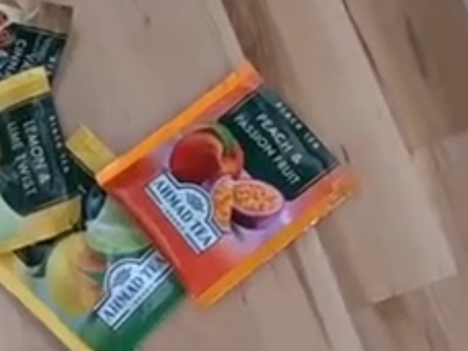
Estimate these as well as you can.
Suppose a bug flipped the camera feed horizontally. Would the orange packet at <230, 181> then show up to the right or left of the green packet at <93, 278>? Left
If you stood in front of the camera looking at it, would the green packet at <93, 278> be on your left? No
